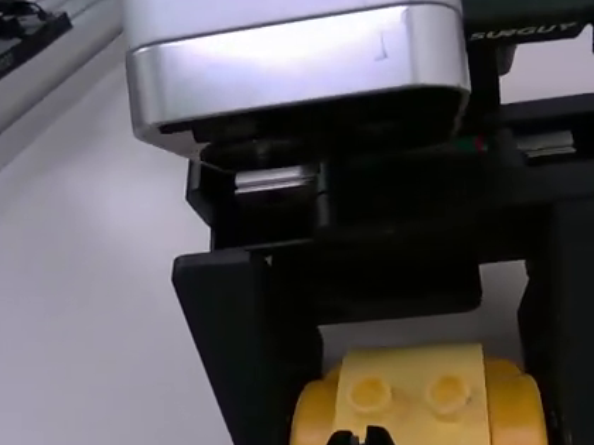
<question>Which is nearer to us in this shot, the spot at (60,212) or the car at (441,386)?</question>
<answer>car at (441,386)</answer>
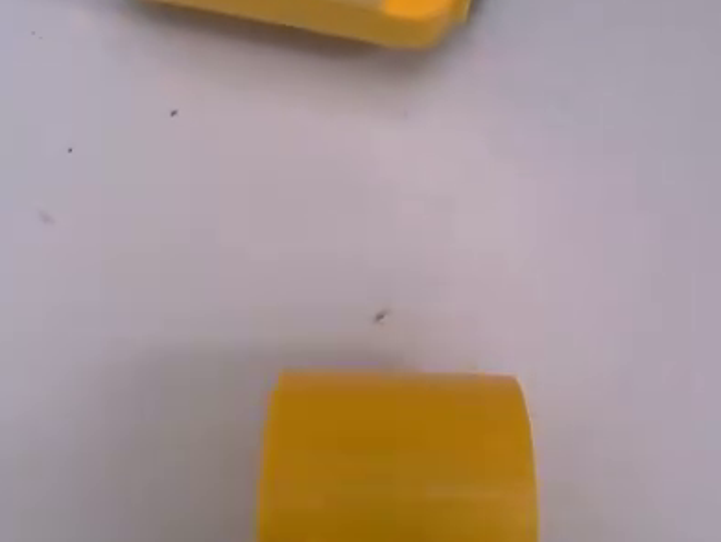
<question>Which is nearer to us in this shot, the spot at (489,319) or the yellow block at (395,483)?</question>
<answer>yellow block at (395,483)</answer>
